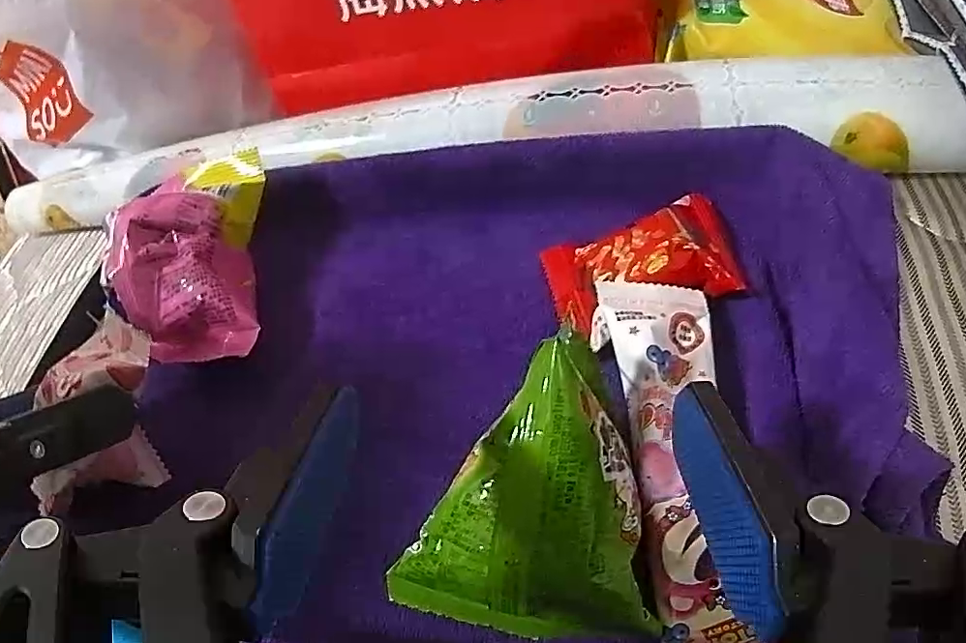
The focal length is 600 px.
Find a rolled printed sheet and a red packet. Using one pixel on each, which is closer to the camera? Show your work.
Rolled printed sheet: at (602, 112), depth ~ 24.2 cm
Red packet: at (641, 252), depth ~ 19.5 cm
Compare the depths: 19.5 < 24.2
Closer: red packet
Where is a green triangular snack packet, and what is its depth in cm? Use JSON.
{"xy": [534, 509], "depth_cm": 12.3}
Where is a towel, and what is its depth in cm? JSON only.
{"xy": [408, 257], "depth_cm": 25.2}
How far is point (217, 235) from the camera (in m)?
0.231
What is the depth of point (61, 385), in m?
0.149
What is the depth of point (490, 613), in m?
0.127
